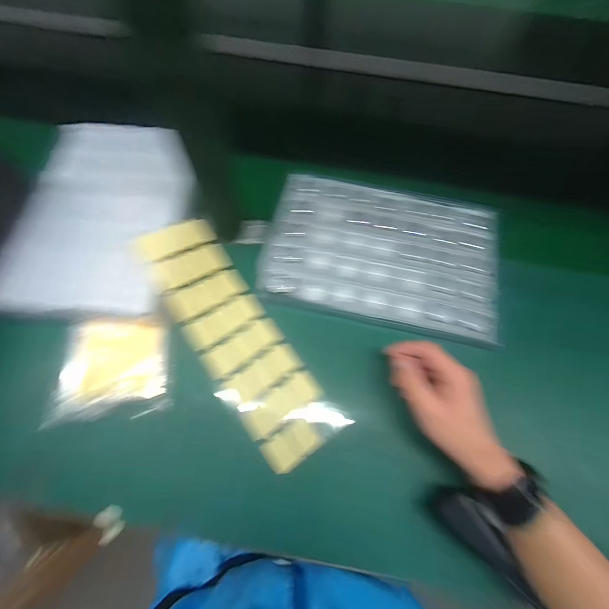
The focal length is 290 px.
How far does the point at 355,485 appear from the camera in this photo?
39.3 centimetres

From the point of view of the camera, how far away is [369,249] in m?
0.417

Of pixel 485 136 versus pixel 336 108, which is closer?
pixel 485 136

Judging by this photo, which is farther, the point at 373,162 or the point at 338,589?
the point at 373,162

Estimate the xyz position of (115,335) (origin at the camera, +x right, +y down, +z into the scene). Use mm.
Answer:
(-226, 38, 353)

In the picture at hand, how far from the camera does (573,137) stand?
2.654ft

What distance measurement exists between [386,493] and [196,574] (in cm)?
28.5

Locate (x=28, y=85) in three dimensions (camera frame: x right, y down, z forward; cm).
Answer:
(-108.3, -86.1, 115.6)

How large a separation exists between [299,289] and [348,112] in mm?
1013

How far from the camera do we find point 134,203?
44.7cm

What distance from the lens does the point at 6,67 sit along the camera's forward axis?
106.9 centimetres

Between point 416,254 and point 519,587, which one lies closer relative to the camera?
point 519,587

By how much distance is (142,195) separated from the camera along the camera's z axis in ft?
1.485

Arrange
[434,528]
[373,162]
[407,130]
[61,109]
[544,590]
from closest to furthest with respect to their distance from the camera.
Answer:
[544,590] < [434,528] < [407,130] < [373,162] < [61,109]

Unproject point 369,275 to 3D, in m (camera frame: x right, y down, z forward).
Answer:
(0.089, -0.040, 0.404)

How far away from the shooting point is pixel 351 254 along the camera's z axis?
41.3 centimetres

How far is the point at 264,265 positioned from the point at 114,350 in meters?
0.208

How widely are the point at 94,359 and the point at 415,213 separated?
0.478 meters

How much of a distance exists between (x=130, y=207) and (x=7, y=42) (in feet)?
4.094

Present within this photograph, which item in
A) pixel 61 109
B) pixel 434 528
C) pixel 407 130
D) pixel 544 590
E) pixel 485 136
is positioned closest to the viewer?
pixel 544 590

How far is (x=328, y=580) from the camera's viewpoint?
0.309 metres

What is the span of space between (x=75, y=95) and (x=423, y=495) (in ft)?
6.268

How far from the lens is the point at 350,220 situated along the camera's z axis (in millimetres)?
439
